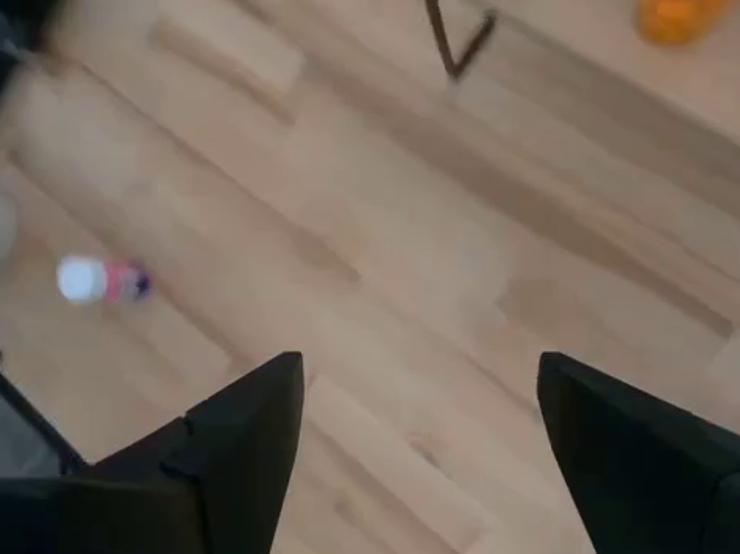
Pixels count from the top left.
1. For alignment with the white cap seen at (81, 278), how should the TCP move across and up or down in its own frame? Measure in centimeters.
Move 27.0 cm left and 9.2 cm down.
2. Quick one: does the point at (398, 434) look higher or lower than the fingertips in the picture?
In the picture, the point at (398, 434) appears lower than the fingertips.
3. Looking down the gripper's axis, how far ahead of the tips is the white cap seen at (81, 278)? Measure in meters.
Roughly 0.316 m.
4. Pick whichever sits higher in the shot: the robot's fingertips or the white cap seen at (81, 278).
The white cap seen at (81, 278) is higher in the shot.
